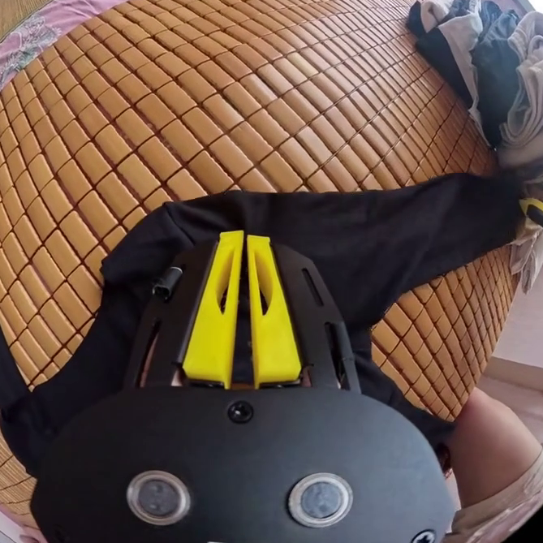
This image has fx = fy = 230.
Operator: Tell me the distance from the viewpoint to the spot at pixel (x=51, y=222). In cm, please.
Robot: About 16.6 centimeters
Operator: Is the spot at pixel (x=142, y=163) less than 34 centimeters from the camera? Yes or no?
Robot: Yes
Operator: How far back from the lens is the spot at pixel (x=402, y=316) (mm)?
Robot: About 287 millimeters
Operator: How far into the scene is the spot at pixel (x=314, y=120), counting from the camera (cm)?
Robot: About 23.8 centimeters
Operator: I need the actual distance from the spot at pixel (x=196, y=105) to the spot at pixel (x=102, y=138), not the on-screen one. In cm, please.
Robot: About 11.1 centimeters
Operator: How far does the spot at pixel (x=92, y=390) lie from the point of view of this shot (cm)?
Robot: About 18.5 centimeters
